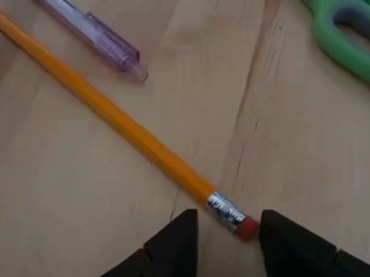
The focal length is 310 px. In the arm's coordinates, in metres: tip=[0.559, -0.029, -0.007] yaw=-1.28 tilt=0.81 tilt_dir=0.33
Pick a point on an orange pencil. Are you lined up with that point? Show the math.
Orange pencil: at (107, 117)
Where the gripper would land, going straight down: (234, 227)
Error right in the picture ~ -0.049 m
Error up in the picture ~ 0.043 m
Picture right, in the arm's axes = (cos(yaw), sin(yaw)) = (cos(-1.28), sin(-1.28)) = (0.287, -0.958)
Picture up, in the arm's axes = (-sin(yaw), cos(yaw)) = (0.958, 0.287)
Move = error right * picture right + error up * picture up = -0.049 * (0.287, -0.958) + 0.043 * (0.958, 0.287) = (0.027, 0.059) m
Goal = tip + move = (0.559, -0.029) + (0.027, 0.059) = (0.586, 0.030) m
Distance to move = sqrt(0.027**2 + 0.059**2) = 0.065 m
Lined up (within 0.02 m)? 0.065 >= 0.02, so no
